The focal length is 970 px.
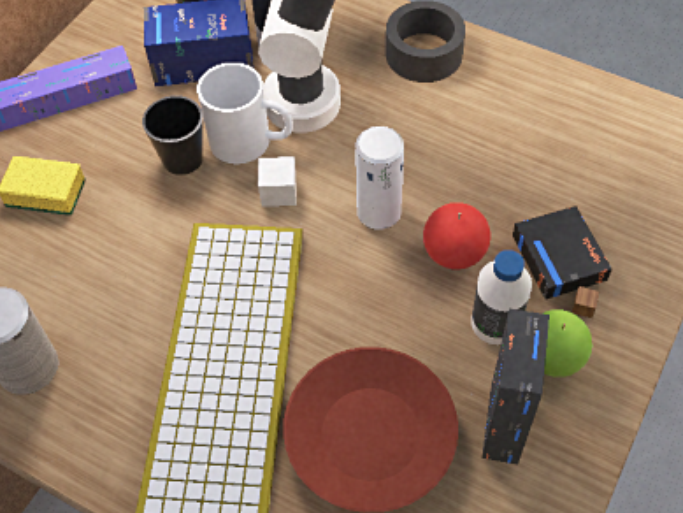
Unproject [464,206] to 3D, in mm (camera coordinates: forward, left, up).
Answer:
(1090, -138, 56)

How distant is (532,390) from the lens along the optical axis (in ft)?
2.81

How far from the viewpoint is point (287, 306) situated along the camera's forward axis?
1.09m

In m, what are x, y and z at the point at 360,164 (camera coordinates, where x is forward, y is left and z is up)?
(1.060, -0.021, 0.101)

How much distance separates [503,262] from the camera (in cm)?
97.9

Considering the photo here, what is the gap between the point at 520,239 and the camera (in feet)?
3.68

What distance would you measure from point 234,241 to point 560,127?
441 mm

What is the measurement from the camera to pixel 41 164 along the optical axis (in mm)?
1178

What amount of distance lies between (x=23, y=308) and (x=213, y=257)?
231mm

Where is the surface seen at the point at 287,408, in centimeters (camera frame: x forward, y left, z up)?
(101.0, 5.6, -15.6)

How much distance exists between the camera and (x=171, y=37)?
1.23 m

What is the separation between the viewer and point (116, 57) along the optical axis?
49.64 inches

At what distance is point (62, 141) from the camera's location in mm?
1240

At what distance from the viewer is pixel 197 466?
3.240 feet
